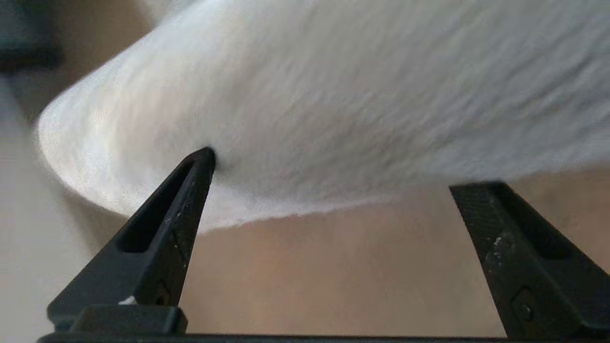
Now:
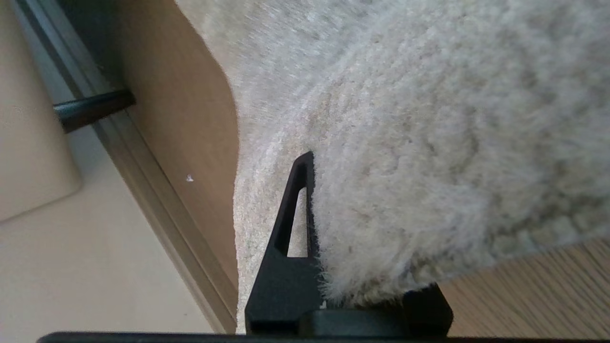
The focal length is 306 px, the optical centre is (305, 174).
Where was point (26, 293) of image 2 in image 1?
out of view
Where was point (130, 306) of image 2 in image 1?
[22, 286]
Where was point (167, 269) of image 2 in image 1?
[76, 250]
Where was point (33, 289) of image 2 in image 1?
out of view
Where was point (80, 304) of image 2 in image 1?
out of view
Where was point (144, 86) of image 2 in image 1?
[83, 53]
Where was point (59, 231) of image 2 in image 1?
out of view
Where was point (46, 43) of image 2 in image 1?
out of view
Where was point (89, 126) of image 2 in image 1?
[1, 78]
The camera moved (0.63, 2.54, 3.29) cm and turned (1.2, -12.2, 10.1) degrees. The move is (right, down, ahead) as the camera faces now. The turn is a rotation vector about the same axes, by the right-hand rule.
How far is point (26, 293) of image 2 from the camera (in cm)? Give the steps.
Same point in image 1: out of view, so can't triangulate
Depth by eye ≈ 48.4 cm
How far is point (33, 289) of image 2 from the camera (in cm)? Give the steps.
Same point in image 1: out of view, so can't triangulate
Depth by eye ≈ 48.9 cm
